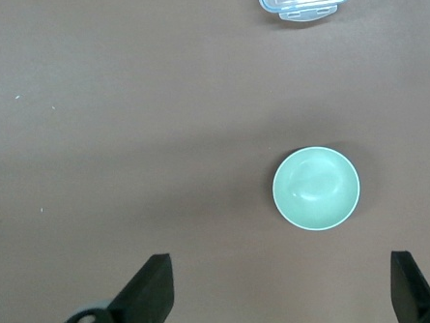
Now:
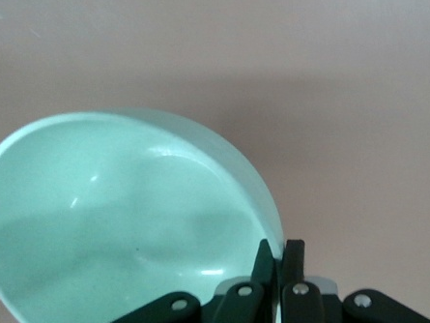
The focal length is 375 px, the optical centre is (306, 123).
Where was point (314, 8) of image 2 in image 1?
[282, 49]
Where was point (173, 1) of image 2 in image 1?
[166, 61]
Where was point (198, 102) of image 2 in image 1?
[197, 140]
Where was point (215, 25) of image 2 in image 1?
[203, 75]
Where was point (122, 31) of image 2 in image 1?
[125, 91]
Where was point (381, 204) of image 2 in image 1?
[363, 199]
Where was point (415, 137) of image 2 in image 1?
[380, 139]
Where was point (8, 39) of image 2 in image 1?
[26, 113]
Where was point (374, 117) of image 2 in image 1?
[344, 128]
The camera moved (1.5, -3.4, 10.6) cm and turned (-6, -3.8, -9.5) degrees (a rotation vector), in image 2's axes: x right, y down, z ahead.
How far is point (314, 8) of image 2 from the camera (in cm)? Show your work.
In image 1: (282, 49)
Lens distortion: small
Without the rotation = (282, 49) rotated by (6, 3.8, 9.5) degrees = (323, 6)
Disparity in x = 323 - 314 = 9 px, too small to triangulate
Depth ≈ 47.3 cm
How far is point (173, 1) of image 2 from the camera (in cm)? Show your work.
In image 1: (166, 61)
Lens distortion: small
Without the rotation = (166, 61) rotated by (6, 3.8, 9.5) degrees = (206, 1)
Disparity in x = 206 - 173 = 33 px
Pixels from centre = 206 - 306 = -100 px
Depth = (focal length * move right - pixels from centre * move ahead) / disparity = (375 * 1.5 - (-100) * 10.6) / 33 = (562.5 - (-1060)) / 33 = 1622.5 / 33 = 49.2 cm
